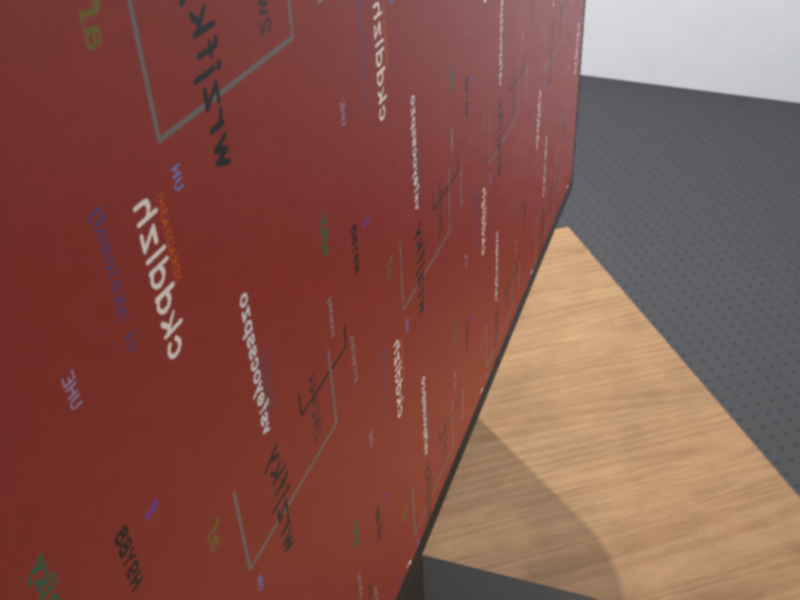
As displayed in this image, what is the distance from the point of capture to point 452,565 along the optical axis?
1.650 ft

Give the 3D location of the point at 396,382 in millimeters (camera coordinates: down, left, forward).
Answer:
(25, 1, 270)

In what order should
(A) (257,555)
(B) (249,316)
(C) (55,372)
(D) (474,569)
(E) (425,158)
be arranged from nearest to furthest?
(C) (55,372), (B) (249,316), (A) (257,555), (E) (425,158), (D) (474,569)

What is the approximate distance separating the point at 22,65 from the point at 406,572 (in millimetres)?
249

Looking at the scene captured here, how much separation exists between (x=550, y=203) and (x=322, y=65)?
1.058 ft

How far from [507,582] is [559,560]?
0.041 metres

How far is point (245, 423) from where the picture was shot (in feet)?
0.581

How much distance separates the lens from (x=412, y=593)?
0.373 m

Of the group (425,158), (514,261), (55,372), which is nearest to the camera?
(55,372)

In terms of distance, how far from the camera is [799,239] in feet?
8.126

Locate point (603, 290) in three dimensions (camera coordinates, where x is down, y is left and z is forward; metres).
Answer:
(-0.008, -0.165, 0.736)

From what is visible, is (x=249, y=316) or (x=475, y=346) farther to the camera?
(x=475, y=346)

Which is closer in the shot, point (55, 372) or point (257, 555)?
point (55, 372)

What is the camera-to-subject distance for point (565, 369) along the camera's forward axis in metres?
0.656

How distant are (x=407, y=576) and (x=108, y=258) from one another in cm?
22.5

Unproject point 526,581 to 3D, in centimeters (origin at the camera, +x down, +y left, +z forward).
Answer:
(15.3, -6.9, 49.2)

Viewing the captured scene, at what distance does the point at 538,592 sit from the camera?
48.6 centimetres

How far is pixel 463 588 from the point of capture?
490mm

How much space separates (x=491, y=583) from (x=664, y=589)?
9.6cm

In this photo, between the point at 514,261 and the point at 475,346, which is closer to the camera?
the point at 475,346

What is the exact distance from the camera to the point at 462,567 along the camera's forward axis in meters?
0.502

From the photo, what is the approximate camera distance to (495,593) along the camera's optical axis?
486mm

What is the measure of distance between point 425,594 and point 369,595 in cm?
22.2
